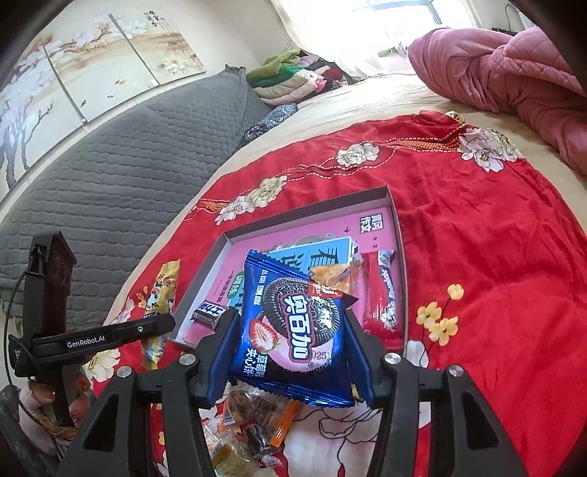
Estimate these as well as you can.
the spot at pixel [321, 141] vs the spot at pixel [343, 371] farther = spot at pixel [321, 141]
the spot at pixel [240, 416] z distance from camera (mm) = 159
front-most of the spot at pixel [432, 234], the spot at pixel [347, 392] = spot at pixel [347, 392]
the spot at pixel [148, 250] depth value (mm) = 696
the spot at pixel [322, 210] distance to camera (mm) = 323
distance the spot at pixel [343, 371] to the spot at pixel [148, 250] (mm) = 810
